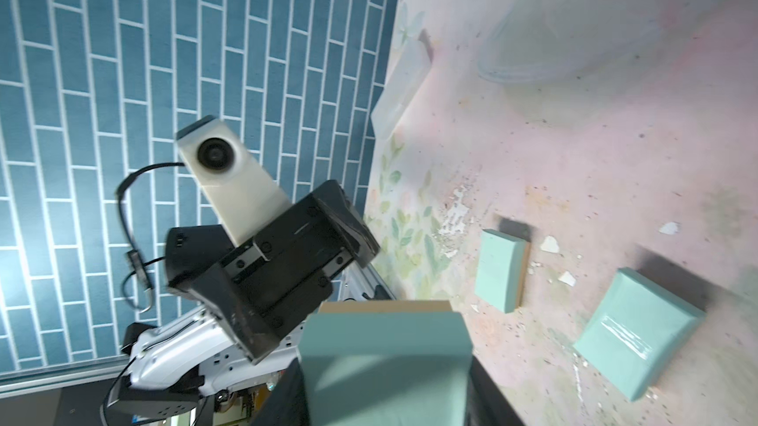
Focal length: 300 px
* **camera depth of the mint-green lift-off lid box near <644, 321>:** 22.2 centimetres
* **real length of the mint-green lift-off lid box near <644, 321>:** 8.1 centimetres
